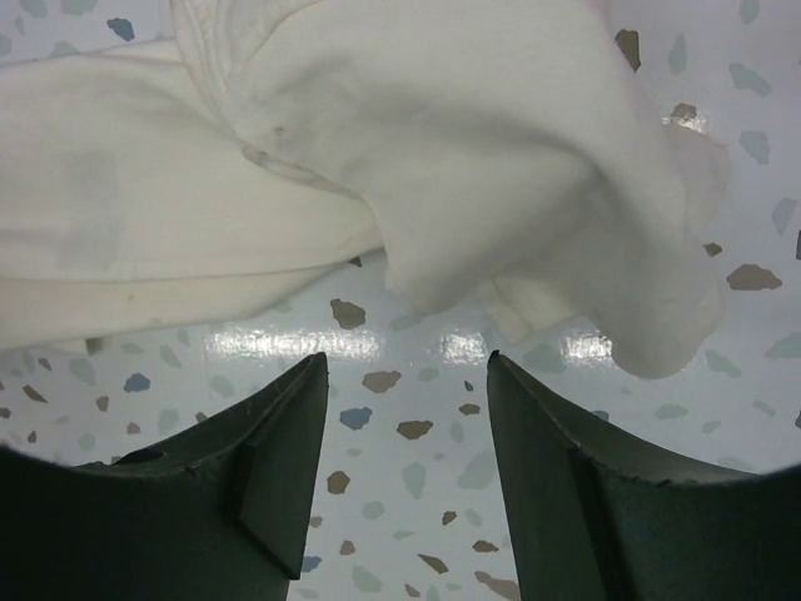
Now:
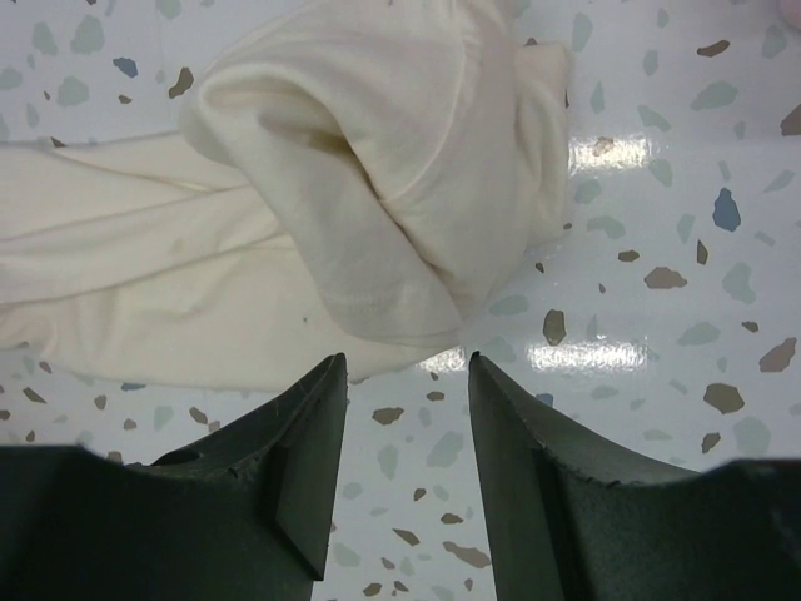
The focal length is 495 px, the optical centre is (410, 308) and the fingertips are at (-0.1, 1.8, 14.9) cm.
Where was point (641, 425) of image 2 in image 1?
[715, 451]
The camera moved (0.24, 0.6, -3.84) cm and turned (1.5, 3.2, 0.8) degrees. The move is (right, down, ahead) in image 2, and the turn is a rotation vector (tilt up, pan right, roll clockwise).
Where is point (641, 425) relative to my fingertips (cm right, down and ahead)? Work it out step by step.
Same point in image 1: (715, 451)
Lens distortion: small
With the camera's turn undone = (715, 451) rotated by (-1.5, -3.2, -0.8) degrees = (682, 456)
Disparity in x = 682 - 641 = 41 px
Pixels from centre = 682 - 410 = 272 px
Depth = (focal length * move right - pixels from centre * move ahead) / disparity = (495 * 0.24 - 272 * (-3.84)) / 41 = (118.8 - (-1044.48)) / 41 = 1163.28 / 41 = 28.4 cm
Right of the camera: about 13.4 cm
Down from the camera: about 6.8 cm
Offset = (right, down, depth) - fingertips = (13.4, 6.8, 28.4) - (-0.1, 1.8, 14.9) = (13.5, 5.0, 13.5) cm
Between the fingers? no
